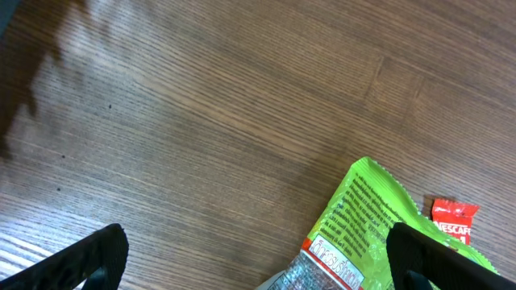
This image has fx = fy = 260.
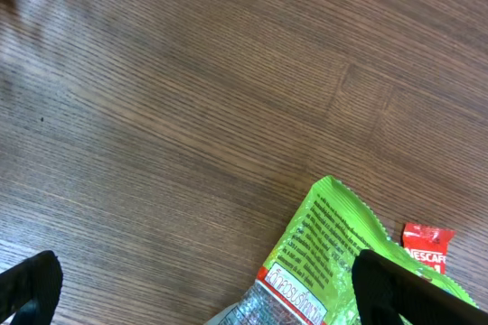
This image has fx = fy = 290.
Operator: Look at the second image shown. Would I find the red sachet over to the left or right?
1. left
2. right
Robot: 2
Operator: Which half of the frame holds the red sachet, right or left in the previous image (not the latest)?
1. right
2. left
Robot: 1
